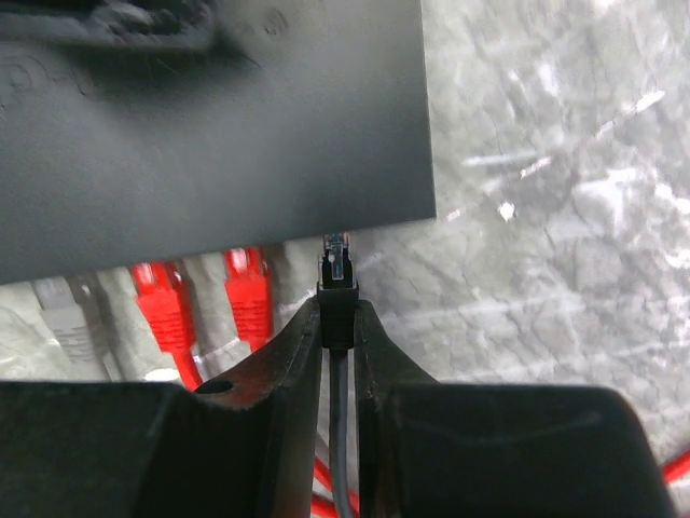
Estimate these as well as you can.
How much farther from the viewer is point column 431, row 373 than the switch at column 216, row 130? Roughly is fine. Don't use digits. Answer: six centimetres
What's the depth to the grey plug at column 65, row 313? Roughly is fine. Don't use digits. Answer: thirteen centimetres
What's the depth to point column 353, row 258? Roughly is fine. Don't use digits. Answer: fifteen centimetres
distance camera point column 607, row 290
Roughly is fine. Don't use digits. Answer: sixteen centimetres
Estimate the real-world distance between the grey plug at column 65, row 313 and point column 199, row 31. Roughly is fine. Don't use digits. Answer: ten centimetres
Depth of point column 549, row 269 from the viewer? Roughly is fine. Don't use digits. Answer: fifteen centimetres
